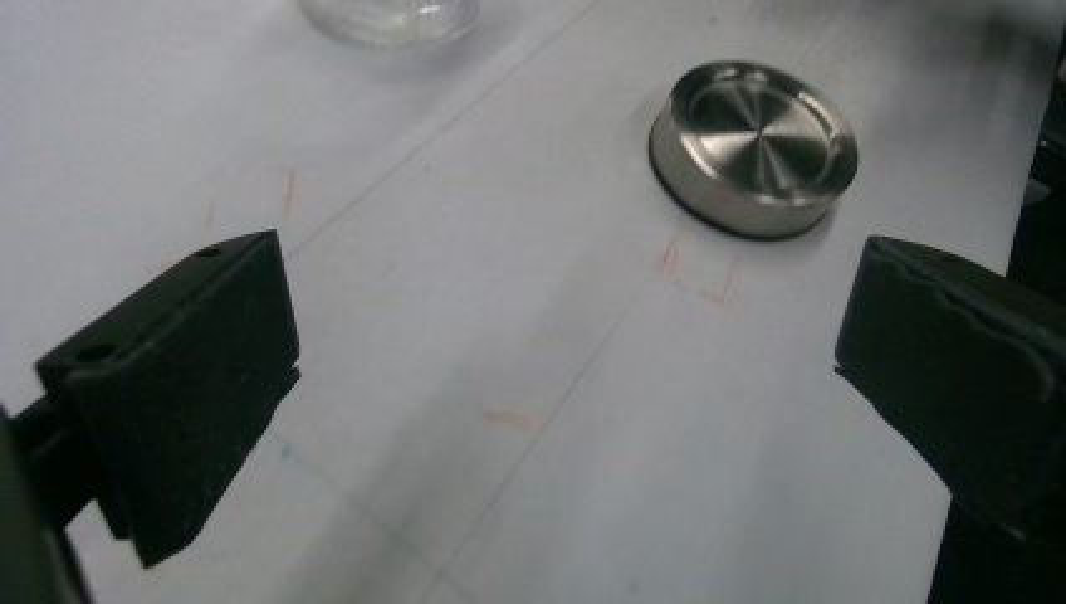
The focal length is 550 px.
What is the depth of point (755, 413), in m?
0.16
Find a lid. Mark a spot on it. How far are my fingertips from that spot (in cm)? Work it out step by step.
Where the fingertips would meet: pixel (557, 278), depth ≈ 10.8 cm
Lid: pixel (755, 149), depth ≈ 19.2 cm
Ahead = object depth − fingertip depth = 19.2 − 10.8 = 8.4 cm
Right of the fingertips ≈ 7.4 cm
Down from the fingertips ≈ -4.9 cm
Straight-line distance = √(ahead² + right² + down²) = √(8.4² + 7.4² + (-4.9)²) = 12.2 cm
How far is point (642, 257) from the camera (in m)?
0.18
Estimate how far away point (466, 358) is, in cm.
15.8
